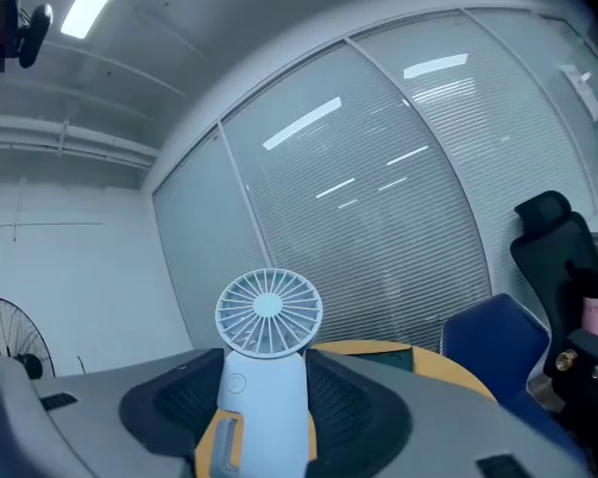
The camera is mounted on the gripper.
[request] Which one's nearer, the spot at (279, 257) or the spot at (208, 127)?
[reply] Going with the spot at (279, 257).
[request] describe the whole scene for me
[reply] a gripper with dark textured pads has a pale handheld fan between its fingers in an office-like room. behind it are big glass panels with blinds and light reflections, plus a rounded yellowish tabletop. there's a blue chair and a dark office chair on the right, and part of a spoked wheel on the left.
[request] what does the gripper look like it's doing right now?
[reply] it seems to be holding a small handheld fan between its two dark fingers.
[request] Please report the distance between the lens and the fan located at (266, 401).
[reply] That's 7.4 cm.
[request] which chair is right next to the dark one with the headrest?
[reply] a blue chair is next to it, on its left.
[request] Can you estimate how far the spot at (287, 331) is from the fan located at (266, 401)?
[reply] Looks like 4.3 cm.
